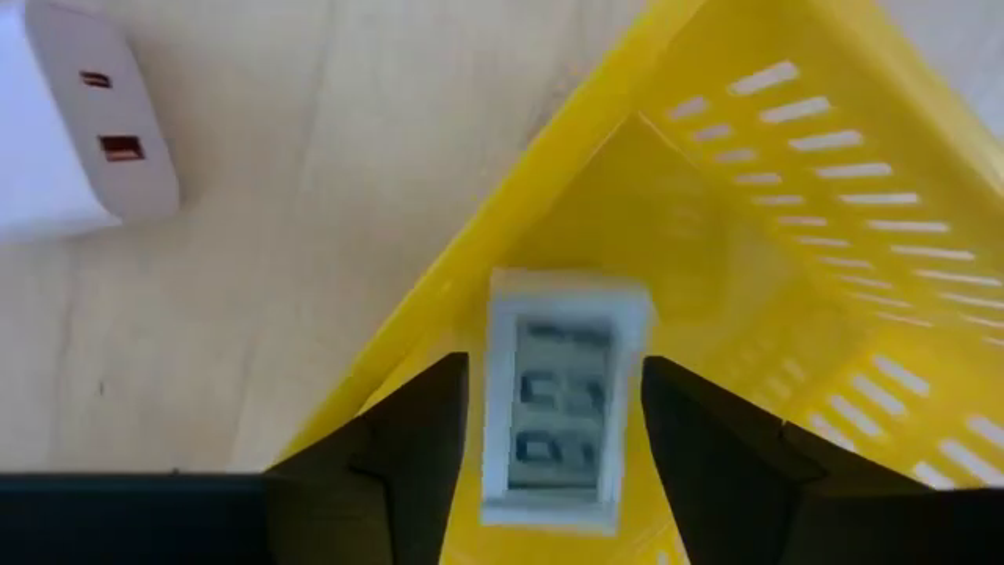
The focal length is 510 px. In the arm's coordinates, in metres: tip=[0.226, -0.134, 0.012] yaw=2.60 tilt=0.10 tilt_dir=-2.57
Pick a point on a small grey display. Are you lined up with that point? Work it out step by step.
Small grey display: pixel (559, 399)
Spot straight below the gripper: (553, 376)
Offset right in the image ≈ 0.000 m
Offset up in the image ≈ -0.001 m
Image right, in the arm's axes = (cos(yaw), sin(yaw)) = (cos(2.60), sin(2.60)) = (-0.857, 0.516)
Image up, in the arm's axes = (-sin(yaw), cos(yaw)) = (-0.516, -0.857)
Move = offset right × image right + offset up × image up = 0.000 × (-0.857, 0.516) + (-0.001) × (-0.516, -0.857) = (0.001, 0.001) m
New position = tip + move = (0.226, -0.134) + (0.001, 0.001) = (0.227, -0.133) m
Length of the move = √(0.001² + 0.001²) = 0.001 m
Lined up (within 0.02 m)? 0.001 < 0.02, so yes
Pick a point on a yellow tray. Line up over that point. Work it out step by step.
Yellow tray: pixel (816, 236)
Spot straight below the gripper: (553, 376)
Offset right in the image ≈ 0.056 m
Offset up in the image ≈ 0.029 m
Image right, in the arm's axes = (cos(yaw), sin(yaw)) = (cos(2.60), sin(2.60)) = (-0.857, 0.516)
Image up, in the arm's axes = (-sin(yaw), cos(yaw)) = (-0.516, -0.857)
Move = offset right × image right + offset up × image up = 0.056 × (-0.857, 0.516) + 0.029 × (-0.516, -0.857) = (-0.063, 0.004) m
New position = tip + move = (0.226, -0.134) + (-0.063, 0.004) = (0.163, -0.130) m
Length of the move = √((-0.063)² + 0.004²) = 0.063 m
Lined up before moving (within 0.02 m)? 0.063 ≥ 0.02, so no
